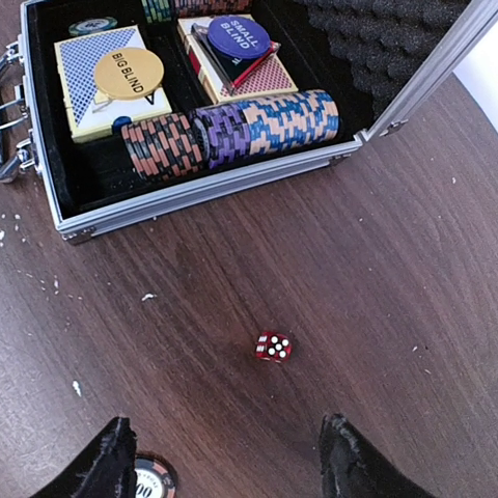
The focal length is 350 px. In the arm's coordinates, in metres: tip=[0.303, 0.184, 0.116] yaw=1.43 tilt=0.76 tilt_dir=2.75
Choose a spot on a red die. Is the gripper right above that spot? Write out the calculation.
Red die: at (274, 347)
Where the gripper would land: (187, 397)
Offset right in the picture ~ 0.047 m
Offset up in the picture ~ 0.029 m
Picture right, in the arm's axes = (cos(yaw), sin(yaw)) = (cos(1.43), sin(1.43)) = (0.140, 0.990)
Picture up, in the arm's axes = (-sin(yaw), cos(yaw)) = (-0.990, 0.140)
Move = offset right * picture right + offset up * picture up = 0.047 * (0.140, 0.990) + 0.029 * (-0.990, 0.140) = (-0.022, 0.051) m
New position = tip + move = (0.303, 0.184) + (-0.022, 0.051) = (0.281, 0.235) m
Distance to move = sqrt((-0.022)**2 + 0.051**2) = 0.056 m
Lined up (within 0.02 m)? 0.056 >= 0.02, so no
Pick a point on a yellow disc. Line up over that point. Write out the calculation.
Yellow disc: at (129, 73)
Where the gripper would land: (187, 397)
Offset right in the picture ~ -0.047 m
Offset up in the picture ~ 0.195 m
Picture right, in the arm's axes = (cos(yaw), sin(yaw)) = (cos(1.43), sin(1.43)) = (0.140, 0.990)
Picture up, in the arm's axes = (-sin(yaw), cos(yaw)) = (-0.990, 0.140)
Move = offset right * picture right + offset up * picture up = -0.047 * (0.140, 0.990) + 0.195 * (-0.990, 0.140) = (-0.200, -0.019) m
New position = tip + move = (0.303, 0.184) + (-0.200, -0.019) = (0.103, 0.165) m
Distance to move = sqrt((-0.200)**2 + (-0.019)**2) = 0.201 m
Lined up already (within 0.02 m)? 0.201 >= 0.02, so no
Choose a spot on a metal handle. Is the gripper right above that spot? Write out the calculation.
Metal handle: at (4, 171)
Where the gripper would land: (187, 397)
Offset right in the picture ~ -0.118 m
Offset up in the picture ~ 0.126 m
Picture right, in the arm's axes = (cos(yaw), sin(yaw)) = (cos(1.43), sin(1.43)) = (0.140, 0.990)
Picture up, in the arm's axes = (-sin(yaw), cos(yaw)) = (-0.990, 0.140)
Move = offset right * picture right + offset up * picture up = -0.118 * (0.140, 0.990) + 0.126 * (-0.990, 0.140) = (-0.141, -0.099) m
New position = tip + move = (0.303, 0.184) + (-0.141, -0.099) = (0.162, 0.085) m
Distance to move = sqrt((-0.141)**2 + (-0.099)**2) = 0.172 m
Lined up (within 0.02 m)? 0.172 >= 0.02, so no
